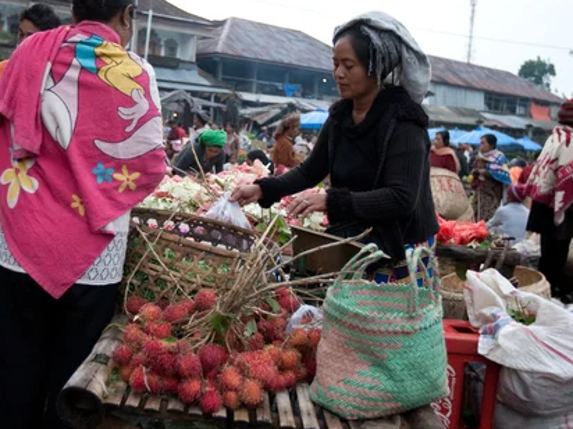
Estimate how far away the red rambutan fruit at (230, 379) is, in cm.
196.3
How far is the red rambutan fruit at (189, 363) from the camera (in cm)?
195.5
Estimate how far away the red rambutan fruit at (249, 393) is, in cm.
192.6
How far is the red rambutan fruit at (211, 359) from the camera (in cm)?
203.3
